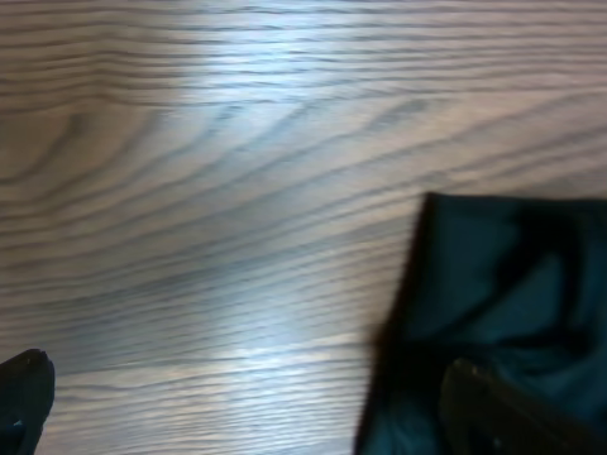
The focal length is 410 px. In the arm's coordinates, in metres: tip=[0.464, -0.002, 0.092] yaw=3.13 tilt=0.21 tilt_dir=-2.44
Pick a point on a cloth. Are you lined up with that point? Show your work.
Cloth: pixel (529, 290)
Going straight down, the gripper lands at: (214, 235)
Offset right in the picture ≈ 0.134 m
Offset up in the picture ≈ -0.019 m
Picture right, in the arm's axes = (cos(yaw), sin(yaw)) = (cos(3.13), sin(3.13)) = (-1.000, 0.012)
Picture up, in the arm's axes = (-sin(yaw), cos(yaw)) = (-0.012, -1.000)
Move = offset right × picture right + offset up × picture up = 0.134 × (-1.000, 0.012) + (-0.019) × (-0.012, -1.000) = (-0.134, 0.021) m
New position = tip + move = (0.464, -0.002) + (-0.134, 0.021) = (0.330, 0.019) m
Length of the move = √((-0.134)² + 0.021²) = 0.136 m
Lined up (within 0.02 m)? 0.136 ≥ 0.02, so no
